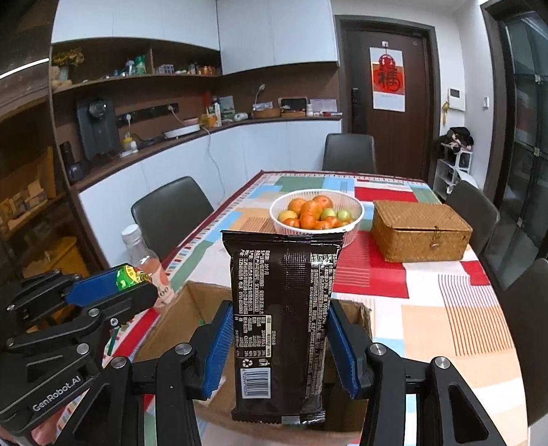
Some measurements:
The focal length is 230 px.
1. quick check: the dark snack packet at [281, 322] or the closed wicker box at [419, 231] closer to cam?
dark snack packet
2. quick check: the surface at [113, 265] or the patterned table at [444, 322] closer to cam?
patterned table at [444, 322]
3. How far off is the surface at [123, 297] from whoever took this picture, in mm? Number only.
108
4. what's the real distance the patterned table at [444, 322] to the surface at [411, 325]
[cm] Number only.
7.5
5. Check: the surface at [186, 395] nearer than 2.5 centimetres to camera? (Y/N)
N
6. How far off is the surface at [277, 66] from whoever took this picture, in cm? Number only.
167.8
